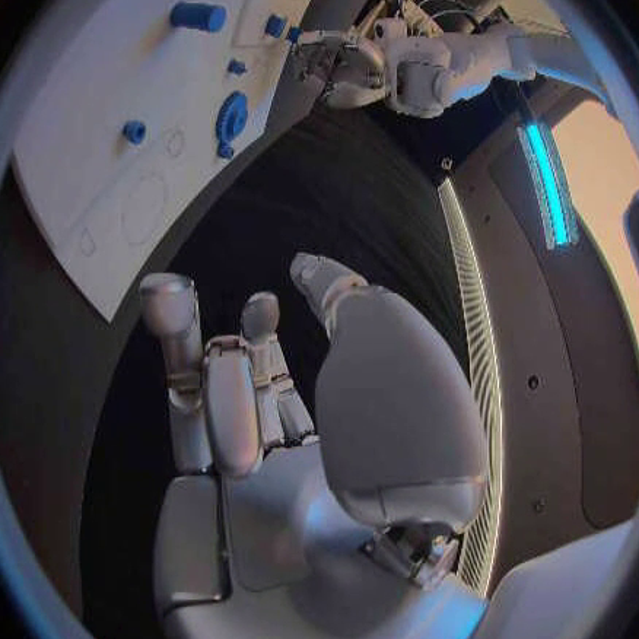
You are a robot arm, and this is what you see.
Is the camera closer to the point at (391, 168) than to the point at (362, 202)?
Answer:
no
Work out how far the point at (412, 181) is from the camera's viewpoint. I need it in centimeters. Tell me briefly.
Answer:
Somewhere near 186cm.
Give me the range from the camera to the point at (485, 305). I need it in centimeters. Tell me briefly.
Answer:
Close to 124cm.
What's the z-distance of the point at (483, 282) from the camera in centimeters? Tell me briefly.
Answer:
The depth is 132cm.
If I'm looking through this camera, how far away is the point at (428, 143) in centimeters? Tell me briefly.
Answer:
230cm.
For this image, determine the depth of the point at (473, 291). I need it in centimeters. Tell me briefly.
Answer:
Roughly 139cm from the viewpoint.
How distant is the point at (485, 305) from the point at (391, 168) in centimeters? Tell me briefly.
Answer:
That's roughly 131cm.
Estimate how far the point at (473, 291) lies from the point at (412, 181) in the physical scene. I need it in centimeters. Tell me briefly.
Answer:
Straight line: 117cm.
